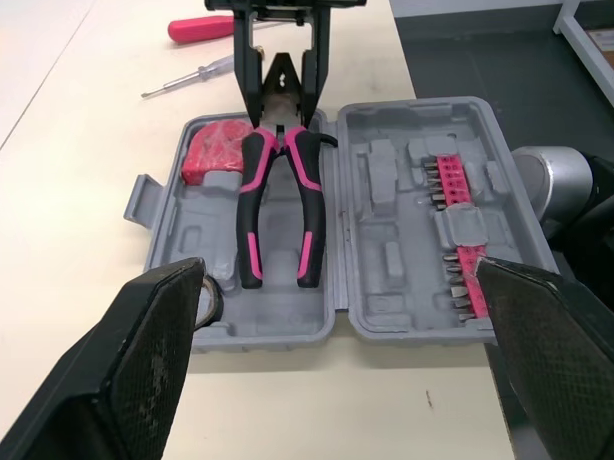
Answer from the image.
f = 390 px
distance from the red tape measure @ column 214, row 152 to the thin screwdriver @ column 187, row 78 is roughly 149 mm
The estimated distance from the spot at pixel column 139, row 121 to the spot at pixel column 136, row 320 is 359 mm.
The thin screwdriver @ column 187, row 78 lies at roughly 403 mm from the camera.
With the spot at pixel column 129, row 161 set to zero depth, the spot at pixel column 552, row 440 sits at -271 mm.
